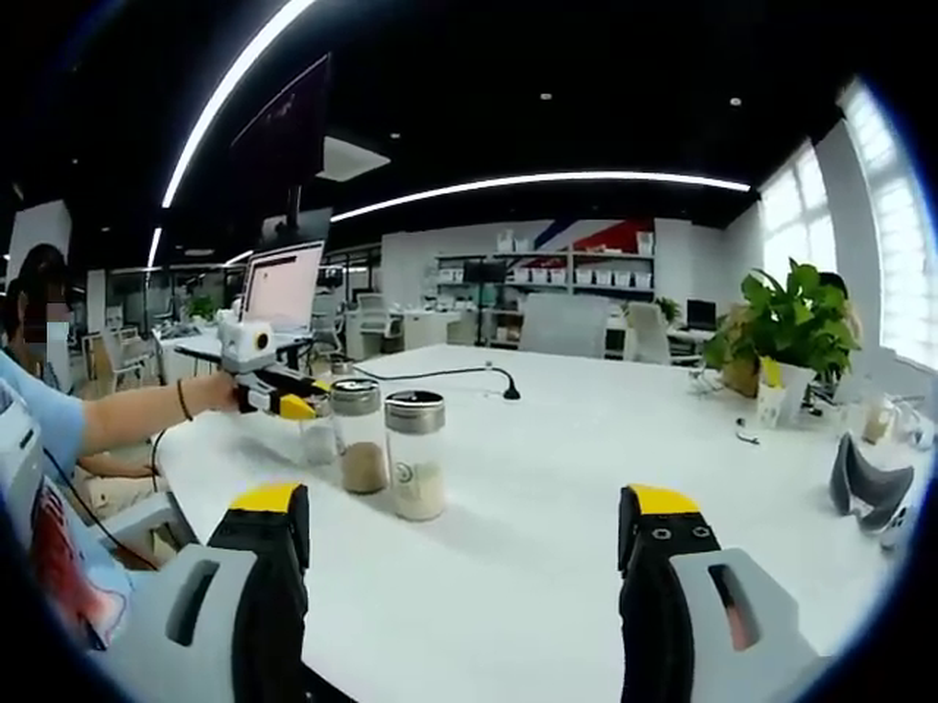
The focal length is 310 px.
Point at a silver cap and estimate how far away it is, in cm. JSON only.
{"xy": [412, 410], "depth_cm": 25.4}
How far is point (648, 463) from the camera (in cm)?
36.2
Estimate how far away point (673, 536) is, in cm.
6.2
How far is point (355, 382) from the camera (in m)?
0.32
